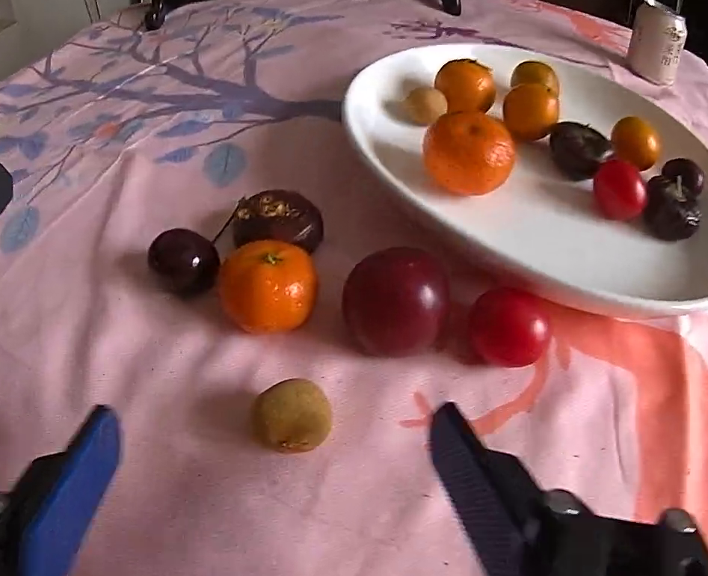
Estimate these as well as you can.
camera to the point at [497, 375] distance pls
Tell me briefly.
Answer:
The point at [497, 375] is at a depth of 16.9 centimeters.
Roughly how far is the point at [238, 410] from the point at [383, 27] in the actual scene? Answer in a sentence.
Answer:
Going straight from the point at [238, 410] to the point at [383, 27] covers 40.1 centimeters.
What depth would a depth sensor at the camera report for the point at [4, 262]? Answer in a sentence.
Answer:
Relative to the camera, the point at [4, 262] sits at a depth of 19.3 centimeters.
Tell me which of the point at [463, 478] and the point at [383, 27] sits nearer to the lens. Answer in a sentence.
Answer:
Comparing the point at [463, 478] and the point at [383, 27], the smaller distance from the camera belongs to the point at [463, 478].
